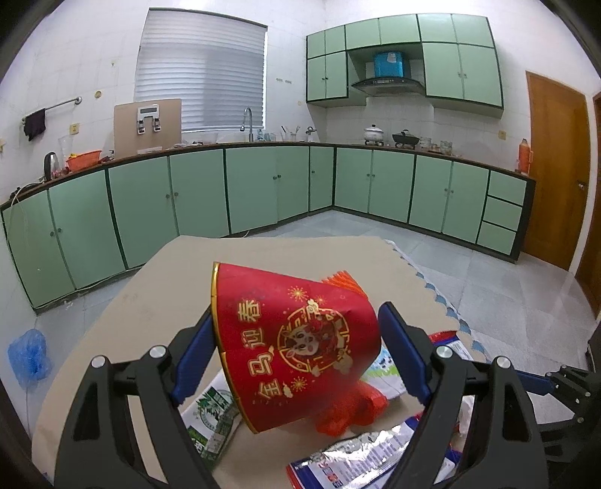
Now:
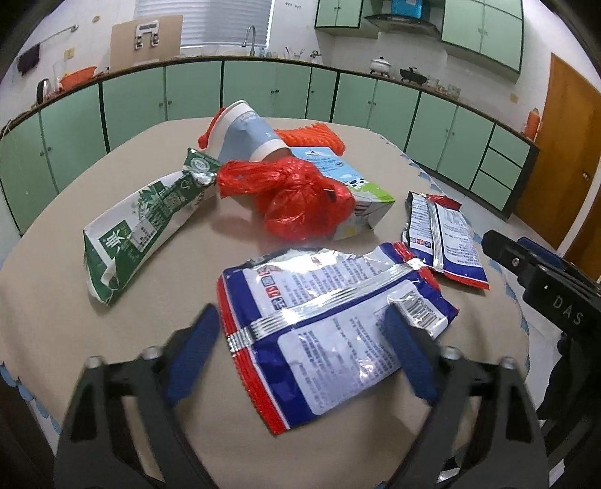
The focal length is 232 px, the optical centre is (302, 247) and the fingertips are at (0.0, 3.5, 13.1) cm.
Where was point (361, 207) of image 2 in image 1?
[390, 400]
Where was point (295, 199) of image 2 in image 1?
[339, 411]
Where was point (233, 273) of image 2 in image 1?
[300, 466]
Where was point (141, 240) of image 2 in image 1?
[215, 446]
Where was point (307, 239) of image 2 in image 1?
[349, 431]
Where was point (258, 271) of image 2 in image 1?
[320, 465]
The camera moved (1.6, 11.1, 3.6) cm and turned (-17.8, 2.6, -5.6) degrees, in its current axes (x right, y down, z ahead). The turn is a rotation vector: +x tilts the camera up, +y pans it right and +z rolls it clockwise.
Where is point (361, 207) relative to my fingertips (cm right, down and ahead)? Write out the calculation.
Match in image 1: (390, 400)
Lens distortion: too large to triangulate
Estimated depth ≈ 16.1 cm
Right of the camera ≈ 4.2 cm
Down from the camera ≈ -2.9 cm
Offset = (right, down, depth) - fingertips = (4.2, -2.9, 16.1) - (0.0, 3.5, 13.1) = (4.2, -6.4, 3.0) cm
Between the fingers? no
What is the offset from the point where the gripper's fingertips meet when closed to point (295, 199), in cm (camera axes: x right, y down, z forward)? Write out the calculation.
Match in image 1: (339, 411)
Lens distortion: too large to triangulate
Estimated depth ≈ 14.6 cm
Right of the camera = (x - centre x) · depth / focal length = (295 - 302) · 14.6 / 232 = -0.4 cm
Down from the camera = (y - centre y) · depth / focal length = (199 - 247) · 14.6 / 232 = -3.0 cm
Offset = (right, down, depth) - fingertips = (-0.4, -3.0, 14.6) - (0.0, 3.5, 13.1) = (-0.4, -6.5, 1.5) cm
Between the fingers? no
